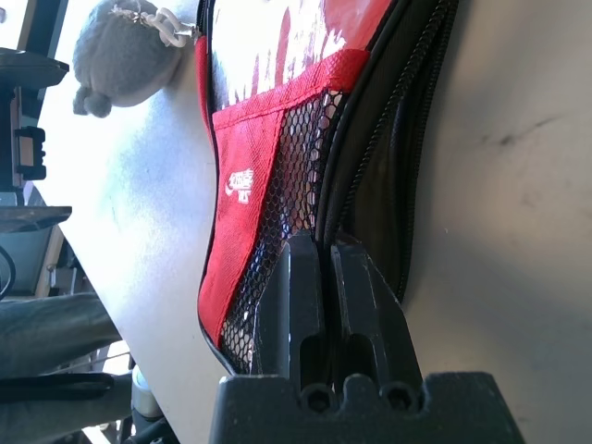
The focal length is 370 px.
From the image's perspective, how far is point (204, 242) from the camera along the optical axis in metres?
0.250

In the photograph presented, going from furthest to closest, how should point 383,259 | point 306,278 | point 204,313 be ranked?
point 204,313 > point 383,259 > point 306,278

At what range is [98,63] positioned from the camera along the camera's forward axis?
289 mm

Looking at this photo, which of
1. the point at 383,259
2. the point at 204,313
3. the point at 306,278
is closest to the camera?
the point at 306,278

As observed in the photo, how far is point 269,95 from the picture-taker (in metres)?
0.171

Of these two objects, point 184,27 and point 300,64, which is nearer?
point 300,64

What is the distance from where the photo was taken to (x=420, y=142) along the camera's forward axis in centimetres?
13.8

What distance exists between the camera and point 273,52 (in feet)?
0.603

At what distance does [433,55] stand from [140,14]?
0.808ft

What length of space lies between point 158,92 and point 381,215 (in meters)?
0.291

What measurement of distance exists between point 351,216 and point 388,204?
0.055 ft

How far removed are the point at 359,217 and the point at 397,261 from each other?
0.023m

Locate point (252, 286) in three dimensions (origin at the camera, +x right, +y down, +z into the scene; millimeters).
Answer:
(-17, 29, 160)

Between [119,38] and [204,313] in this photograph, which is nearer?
[204,313]

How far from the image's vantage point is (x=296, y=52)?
169mm

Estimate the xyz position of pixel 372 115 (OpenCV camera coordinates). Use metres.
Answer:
(0.028, -0.036, 0.124)

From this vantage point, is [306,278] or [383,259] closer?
[306,278]

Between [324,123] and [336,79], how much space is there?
0.052ft

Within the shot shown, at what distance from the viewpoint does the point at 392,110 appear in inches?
5.04

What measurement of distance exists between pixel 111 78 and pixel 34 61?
68 millimetres

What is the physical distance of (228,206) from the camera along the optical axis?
0.189m

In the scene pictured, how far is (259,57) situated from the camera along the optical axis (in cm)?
19.2

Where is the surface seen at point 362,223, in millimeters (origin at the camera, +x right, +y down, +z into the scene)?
(26, 1, 133)
